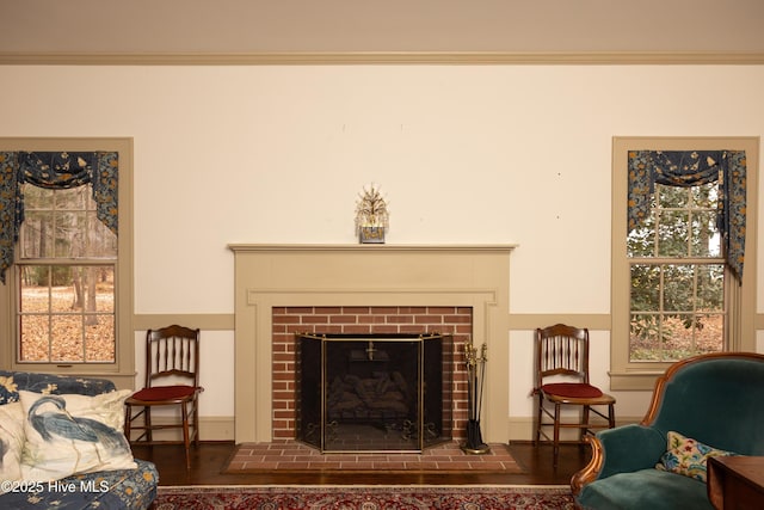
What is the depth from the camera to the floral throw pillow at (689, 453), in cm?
245.9
